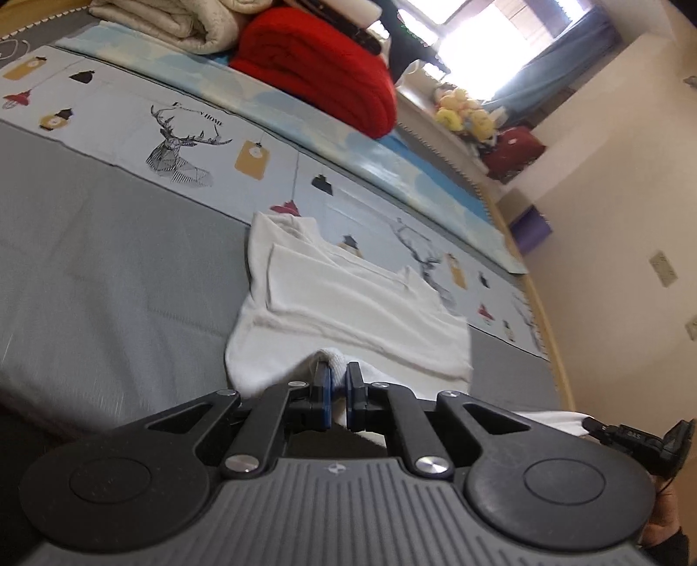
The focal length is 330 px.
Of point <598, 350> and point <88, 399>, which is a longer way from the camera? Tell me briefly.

Point <598, 350>.

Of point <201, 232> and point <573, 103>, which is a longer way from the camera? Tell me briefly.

Point <573, 103>.

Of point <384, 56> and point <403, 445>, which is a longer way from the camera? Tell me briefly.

Point <384, 56>.

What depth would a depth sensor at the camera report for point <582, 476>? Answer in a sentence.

It's roughly 4.6 centimeters from the lens.

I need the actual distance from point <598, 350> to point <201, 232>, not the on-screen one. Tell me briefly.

Around 157.1 centimeters.

